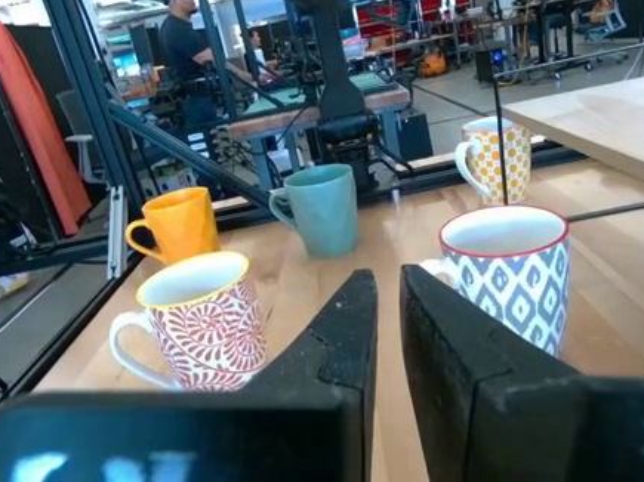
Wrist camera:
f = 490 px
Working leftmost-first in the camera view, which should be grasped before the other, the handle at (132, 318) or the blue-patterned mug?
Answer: the handle
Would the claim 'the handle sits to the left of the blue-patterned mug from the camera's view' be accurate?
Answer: yes
